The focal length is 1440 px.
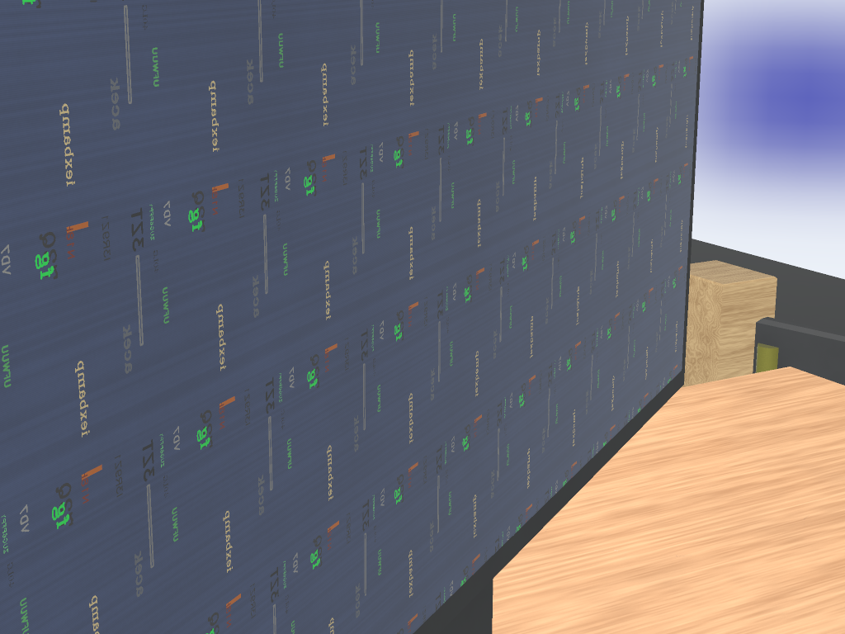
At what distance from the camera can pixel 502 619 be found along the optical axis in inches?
33.36

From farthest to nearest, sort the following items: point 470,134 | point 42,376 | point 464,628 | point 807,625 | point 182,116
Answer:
point 807,625
point 464,628
point 470,134
point 182,116
point 42,376

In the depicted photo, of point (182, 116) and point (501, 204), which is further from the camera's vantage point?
point (501, 204)

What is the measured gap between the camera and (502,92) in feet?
1.740

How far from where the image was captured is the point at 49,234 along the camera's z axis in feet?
1.007

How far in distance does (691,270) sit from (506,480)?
2649 millimetres

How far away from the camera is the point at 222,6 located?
0.357 metres

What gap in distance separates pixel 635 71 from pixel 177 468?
38.6 cm

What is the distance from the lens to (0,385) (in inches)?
11.75

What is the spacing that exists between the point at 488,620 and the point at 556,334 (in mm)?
124

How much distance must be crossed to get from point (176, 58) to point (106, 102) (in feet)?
0.093

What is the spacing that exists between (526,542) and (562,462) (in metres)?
0.047

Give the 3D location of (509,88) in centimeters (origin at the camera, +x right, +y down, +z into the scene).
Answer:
(3.2, -8.5, 53.6)

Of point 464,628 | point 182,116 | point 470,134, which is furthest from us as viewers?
point 464,628

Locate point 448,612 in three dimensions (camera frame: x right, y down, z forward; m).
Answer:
(0.010, 0.110, 0.540)

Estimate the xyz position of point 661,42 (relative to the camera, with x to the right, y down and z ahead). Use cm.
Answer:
(11.8, -13.5, 71.1)

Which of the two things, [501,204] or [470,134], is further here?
[501,204]

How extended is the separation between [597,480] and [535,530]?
0.451 m

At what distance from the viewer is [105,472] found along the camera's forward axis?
13.18 inches

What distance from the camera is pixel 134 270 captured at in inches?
13.23

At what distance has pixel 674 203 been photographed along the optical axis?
0.767 meters

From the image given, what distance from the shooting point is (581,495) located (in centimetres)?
103.6

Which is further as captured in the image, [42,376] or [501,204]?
[501,204]
